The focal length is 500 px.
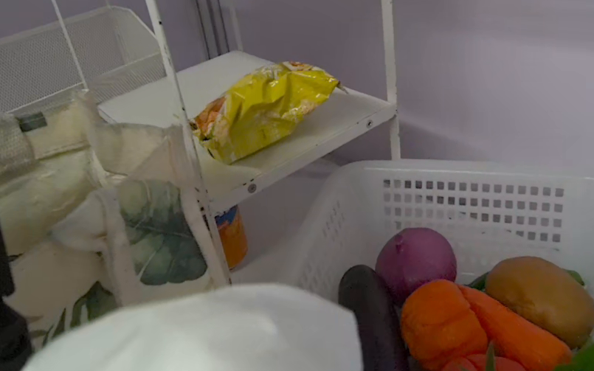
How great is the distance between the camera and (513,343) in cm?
35.9

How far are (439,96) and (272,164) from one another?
26.2cm

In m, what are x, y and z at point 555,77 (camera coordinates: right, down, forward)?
(0.251, -0.098, 0.464)

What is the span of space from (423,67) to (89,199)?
17.46 inches

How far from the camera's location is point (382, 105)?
1.518 feet

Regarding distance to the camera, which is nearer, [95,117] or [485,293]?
[95,117]

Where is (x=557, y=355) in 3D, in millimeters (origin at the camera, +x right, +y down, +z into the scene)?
(180, 109, 338)

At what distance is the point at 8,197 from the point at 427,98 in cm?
43.8

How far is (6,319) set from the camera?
134 millimetres

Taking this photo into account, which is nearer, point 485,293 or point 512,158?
point 485,293

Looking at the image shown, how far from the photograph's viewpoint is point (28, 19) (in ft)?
2.176

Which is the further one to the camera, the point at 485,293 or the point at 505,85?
the point at 505,85

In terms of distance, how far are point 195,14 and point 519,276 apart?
0.652 m

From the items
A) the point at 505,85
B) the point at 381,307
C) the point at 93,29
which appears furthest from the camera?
the point at 93,29

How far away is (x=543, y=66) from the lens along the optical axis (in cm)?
46.7

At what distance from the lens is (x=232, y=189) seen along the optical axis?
1.272 ft

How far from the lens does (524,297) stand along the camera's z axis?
39.4 cm

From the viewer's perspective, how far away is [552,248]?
45.1cm

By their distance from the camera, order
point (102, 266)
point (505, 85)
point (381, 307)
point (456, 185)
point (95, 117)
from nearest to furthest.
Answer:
point (102, 266), point (95, 117), point (381, 307), point (456, 185), point (505, 85)

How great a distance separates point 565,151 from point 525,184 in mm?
80

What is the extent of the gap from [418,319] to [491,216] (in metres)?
0.146

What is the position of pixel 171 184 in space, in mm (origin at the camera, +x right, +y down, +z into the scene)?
(-69, -2, 278)

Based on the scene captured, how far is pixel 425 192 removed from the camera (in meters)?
0.481
